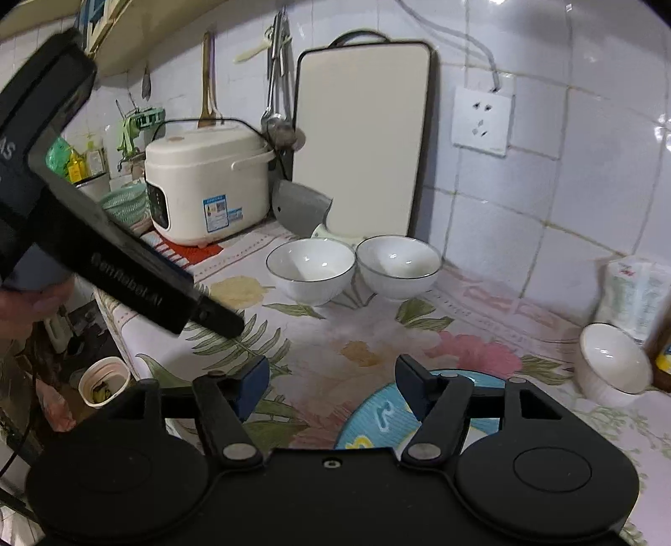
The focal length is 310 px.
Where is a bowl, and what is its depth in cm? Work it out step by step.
Pixel: (310, 270)
Endpoints: (269, 271), (354, 271)
Size in pixels = 354 − 269 = 85 px
True size ≈ 11.4 cm
Depth = focal length × true size ÷ size in pixels = 310 × 11.4 ÷ 85 = 41.6 cm
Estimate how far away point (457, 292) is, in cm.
44.4
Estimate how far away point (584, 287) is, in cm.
35.4
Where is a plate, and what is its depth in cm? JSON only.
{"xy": [383, 421], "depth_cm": 23.9}
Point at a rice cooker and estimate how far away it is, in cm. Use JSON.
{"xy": [206, 177], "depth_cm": 49.0}
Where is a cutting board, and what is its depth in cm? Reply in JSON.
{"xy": [360, 111], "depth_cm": 44.9}
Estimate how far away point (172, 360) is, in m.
0.337
